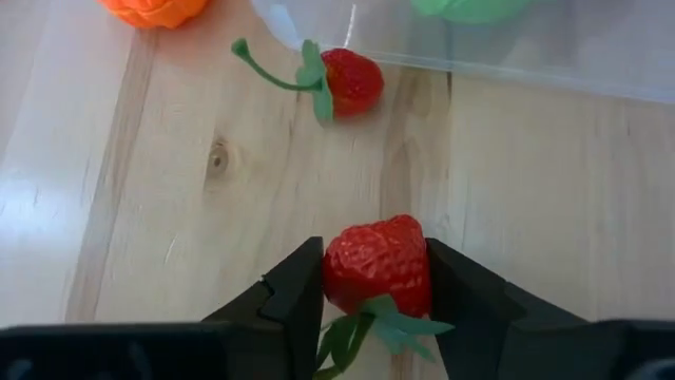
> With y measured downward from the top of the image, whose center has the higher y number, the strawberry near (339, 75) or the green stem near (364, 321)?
the green stem
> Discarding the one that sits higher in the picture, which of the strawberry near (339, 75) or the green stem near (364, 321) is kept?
the green stem
